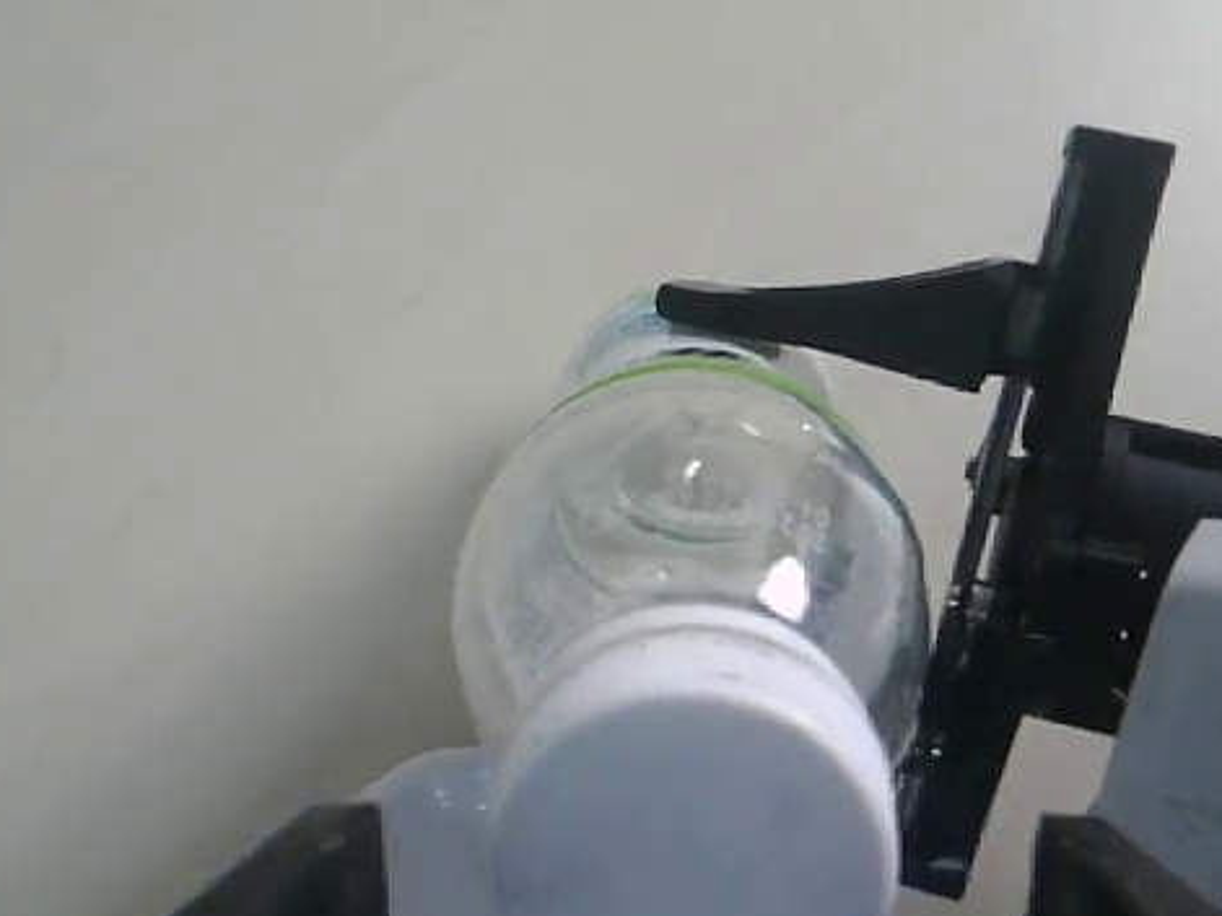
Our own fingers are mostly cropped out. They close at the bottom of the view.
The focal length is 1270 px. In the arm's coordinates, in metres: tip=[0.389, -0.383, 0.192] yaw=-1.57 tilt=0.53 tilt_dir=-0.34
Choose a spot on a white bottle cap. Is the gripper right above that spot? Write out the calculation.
White bottle cap: pixel (701, 857)
Spot straight below the gripper: (725, 905)
Gap right in the picture ~ -0.003 m
Gap up in the picture ~ 0.005 m
Picture right, in the arm's axes = (cos(yaw), sin(yaw)) = (cos(-1.57), sin(-1.57)) = (0.001, -1.000)
Picture up, in the arm's axes = (-sin(yaw), cos(yaw)) = (1.000, 0.001)
Move = gap right * picture right + gap up * picture up = -0.003 * (0.001, -1.000) + 0.005 * (1.000, 0.001) = (0.005, 0.003) m
Goal = tip + move = (0.389, -0.383) + (0.005, 0.003) = (0.394, -0.380) m
Distance to move = sqrt(0.005**2 + 0.003**2) = 0.006 m
Lined up (within 0.02 m)? 0.006 < 0.02, so yes
